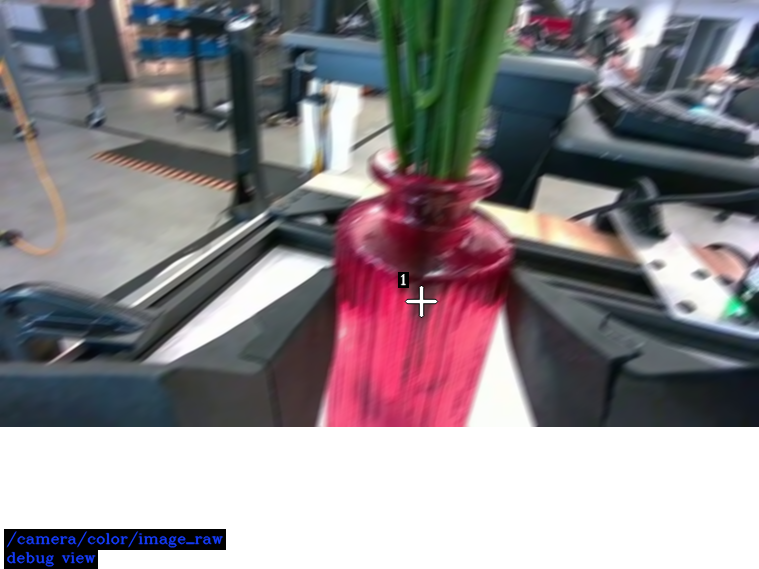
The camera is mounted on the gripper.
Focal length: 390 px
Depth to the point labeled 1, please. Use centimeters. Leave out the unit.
9.6
